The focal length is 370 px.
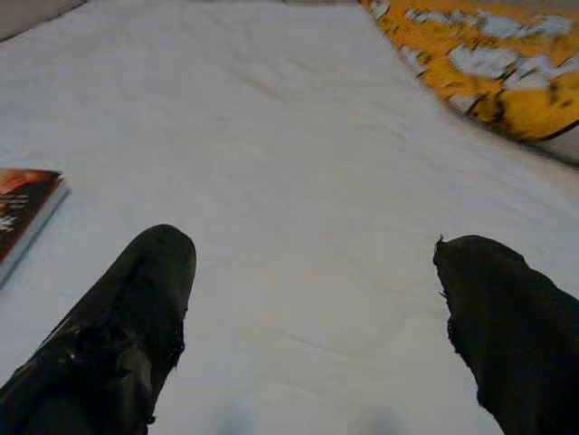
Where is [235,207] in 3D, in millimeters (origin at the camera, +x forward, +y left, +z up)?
(358, 55, 6)

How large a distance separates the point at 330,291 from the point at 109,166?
271 millimetres

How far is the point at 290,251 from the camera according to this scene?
32.0cm

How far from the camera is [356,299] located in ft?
0.95

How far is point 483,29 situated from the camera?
0.86 m

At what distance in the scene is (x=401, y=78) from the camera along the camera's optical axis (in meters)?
0.62

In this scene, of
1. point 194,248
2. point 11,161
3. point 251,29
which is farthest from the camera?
point 251,29

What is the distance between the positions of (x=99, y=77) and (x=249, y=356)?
0.51 metres

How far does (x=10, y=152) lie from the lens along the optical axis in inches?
15.64

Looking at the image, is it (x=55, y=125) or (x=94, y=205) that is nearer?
(x=94, y=205)

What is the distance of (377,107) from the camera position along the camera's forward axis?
0.54 metres

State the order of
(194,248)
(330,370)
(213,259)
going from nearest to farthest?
1. (194,248)
2. (330,370)
3. (213,259)

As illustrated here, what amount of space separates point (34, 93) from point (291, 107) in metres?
0.36

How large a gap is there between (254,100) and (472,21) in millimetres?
689

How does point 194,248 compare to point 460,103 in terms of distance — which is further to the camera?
point 460,103

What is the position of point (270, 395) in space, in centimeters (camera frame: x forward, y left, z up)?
(23.1, 1.4, -11.4)

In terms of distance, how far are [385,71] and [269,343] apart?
1.800 feet

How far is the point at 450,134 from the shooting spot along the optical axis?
0.49 meters

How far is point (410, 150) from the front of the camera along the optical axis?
1.492ft

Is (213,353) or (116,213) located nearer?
(213,353)

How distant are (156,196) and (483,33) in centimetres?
84.0

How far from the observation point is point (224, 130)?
1.521ft

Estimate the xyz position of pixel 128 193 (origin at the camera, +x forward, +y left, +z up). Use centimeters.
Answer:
(36.1, 16.1, 2.1)
